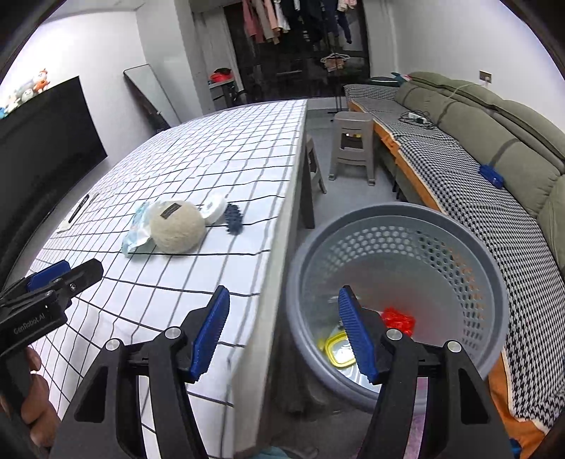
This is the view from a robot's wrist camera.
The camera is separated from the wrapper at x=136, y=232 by 23.1 cm.
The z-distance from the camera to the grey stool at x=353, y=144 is 149.2 cm.
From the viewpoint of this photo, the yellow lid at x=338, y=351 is 37.7 cm away.
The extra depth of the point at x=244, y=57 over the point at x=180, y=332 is 251.3 cm.
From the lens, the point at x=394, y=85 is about 197.6 cm away.
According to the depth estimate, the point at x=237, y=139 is 49.9 cm from the camera.
